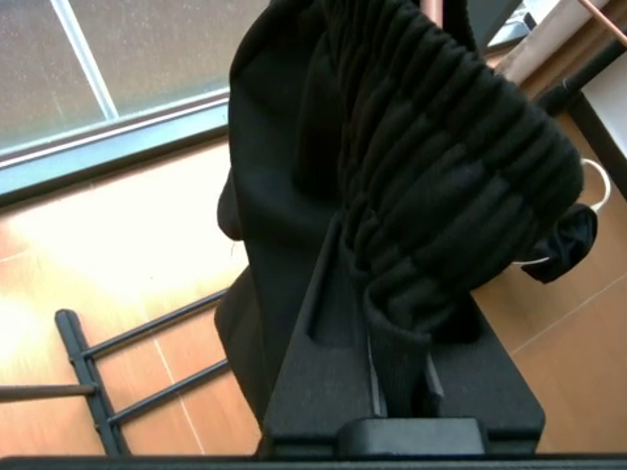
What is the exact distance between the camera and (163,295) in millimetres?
1093

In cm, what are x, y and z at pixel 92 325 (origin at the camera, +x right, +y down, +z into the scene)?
(-52.2, 21.5, 104.8)

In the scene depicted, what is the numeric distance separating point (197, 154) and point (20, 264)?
504 mm

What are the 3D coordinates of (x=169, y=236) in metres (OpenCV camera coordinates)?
(-0.372, 0.005, 1.141)

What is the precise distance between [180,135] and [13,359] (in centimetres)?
66.3

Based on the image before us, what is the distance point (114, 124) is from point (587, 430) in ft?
5.33

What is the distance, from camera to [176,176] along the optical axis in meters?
1.19

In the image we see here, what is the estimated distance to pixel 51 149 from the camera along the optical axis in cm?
115.5

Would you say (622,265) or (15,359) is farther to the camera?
(622,265)

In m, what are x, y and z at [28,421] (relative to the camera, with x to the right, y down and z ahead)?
(-0.628, 0.412, 0.985)

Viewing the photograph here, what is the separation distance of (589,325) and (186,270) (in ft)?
4.10

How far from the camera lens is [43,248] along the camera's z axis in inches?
42.71

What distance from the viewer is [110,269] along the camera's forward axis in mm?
1091

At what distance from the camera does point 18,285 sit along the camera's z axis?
3.451ft

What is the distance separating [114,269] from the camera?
3.586 ft

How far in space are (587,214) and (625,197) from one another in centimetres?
64.8

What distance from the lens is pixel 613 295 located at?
1354 mm

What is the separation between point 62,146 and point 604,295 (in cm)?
169.4

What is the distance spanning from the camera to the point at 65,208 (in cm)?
114.4
